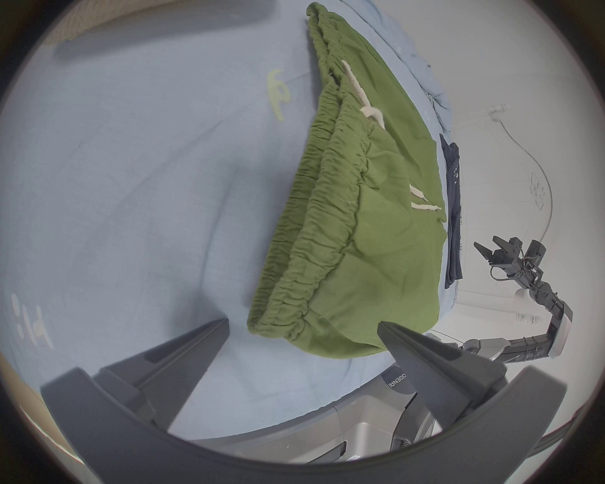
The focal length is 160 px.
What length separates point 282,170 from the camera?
10.1cm

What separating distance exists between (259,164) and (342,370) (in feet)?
0.674

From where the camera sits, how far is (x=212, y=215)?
0.078 meters

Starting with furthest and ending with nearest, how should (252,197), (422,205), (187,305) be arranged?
1. (422,205)
2. (252,197)
3. (187,305)

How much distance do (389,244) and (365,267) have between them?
0.024m

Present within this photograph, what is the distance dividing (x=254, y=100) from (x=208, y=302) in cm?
12.8

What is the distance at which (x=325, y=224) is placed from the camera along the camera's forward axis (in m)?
0.083

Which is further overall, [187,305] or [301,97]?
[301,97]

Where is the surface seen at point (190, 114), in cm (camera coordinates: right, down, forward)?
(-6.4, -7.2, 6.5)

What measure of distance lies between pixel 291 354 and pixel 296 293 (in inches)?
2.41

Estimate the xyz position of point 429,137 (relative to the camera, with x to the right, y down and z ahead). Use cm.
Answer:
(26.5, -22.0, 25.5)

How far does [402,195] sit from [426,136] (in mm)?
271

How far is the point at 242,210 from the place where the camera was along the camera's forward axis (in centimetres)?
8.7

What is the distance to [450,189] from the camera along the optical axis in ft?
1.510

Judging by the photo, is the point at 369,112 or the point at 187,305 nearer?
the point at 187,305

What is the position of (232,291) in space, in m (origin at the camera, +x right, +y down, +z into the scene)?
(-0.040, 0.028, 0.084)

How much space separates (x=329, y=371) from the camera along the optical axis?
0.132m

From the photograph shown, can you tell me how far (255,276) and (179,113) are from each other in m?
0.105

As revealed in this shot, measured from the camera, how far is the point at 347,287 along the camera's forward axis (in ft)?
0.307

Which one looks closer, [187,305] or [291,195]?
[187,305]

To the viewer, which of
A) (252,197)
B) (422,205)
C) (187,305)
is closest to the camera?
(187,305)

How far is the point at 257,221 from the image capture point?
0.305ft

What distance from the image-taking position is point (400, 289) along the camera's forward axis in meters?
0.110
